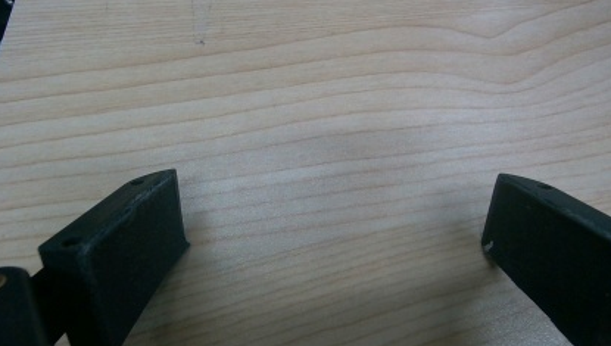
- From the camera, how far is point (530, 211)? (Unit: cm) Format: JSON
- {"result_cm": 7.2}
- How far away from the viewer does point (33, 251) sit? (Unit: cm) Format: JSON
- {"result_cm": 9.4}
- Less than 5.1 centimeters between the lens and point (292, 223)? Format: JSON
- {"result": false}
